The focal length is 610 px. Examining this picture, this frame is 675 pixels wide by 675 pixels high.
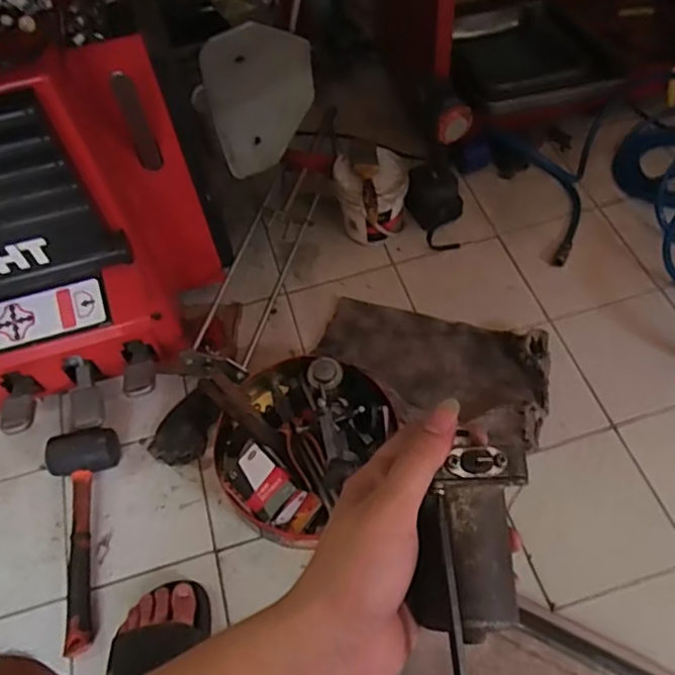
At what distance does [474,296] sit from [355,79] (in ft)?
2.09

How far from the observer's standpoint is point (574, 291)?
102.0 cm

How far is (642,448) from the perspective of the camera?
0.88 meters

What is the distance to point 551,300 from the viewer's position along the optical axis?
1.01 m

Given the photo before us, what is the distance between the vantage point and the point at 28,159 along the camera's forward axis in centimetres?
62.1

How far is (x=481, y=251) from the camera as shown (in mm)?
1082

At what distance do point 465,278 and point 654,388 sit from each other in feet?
1.12

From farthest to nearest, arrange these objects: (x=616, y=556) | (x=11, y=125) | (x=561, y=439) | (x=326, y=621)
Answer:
(x=561, y=439), (x=616, y=556), (x=11, y=125), (x=326, y=621)

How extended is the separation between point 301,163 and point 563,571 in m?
0.79

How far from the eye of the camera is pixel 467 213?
44.40 inches

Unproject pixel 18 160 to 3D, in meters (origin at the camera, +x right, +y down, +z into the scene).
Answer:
(-0.322, -0.179, 0.618)

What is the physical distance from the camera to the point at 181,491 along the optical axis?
891 mm

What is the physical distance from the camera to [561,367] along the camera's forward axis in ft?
3.12

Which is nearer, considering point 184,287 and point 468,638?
point 468,638

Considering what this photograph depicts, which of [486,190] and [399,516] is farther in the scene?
[486,190]

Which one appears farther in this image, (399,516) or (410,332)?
(410,332)

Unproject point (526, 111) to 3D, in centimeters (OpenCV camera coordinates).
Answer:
(35.1, -41.8, 113.4)

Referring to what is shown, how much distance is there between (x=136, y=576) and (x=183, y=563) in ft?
0.20

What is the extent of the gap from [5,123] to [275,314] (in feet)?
1.72

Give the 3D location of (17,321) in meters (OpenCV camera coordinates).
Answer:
(-0.399, -0.020, 0.764)

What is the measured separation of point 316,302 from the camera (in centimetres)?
105.4

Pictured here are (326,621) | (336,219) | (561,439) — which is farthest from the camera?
(336,219)

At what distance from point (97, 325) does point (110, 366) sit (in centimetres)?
19.5
